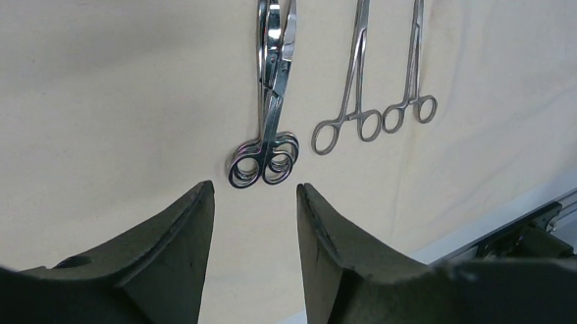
Prompt: Project the fingertip-to-thin silver scissors at (x=270, y=161) vector onto the approach axis: how long is it in cm? Round it.
Response: 9

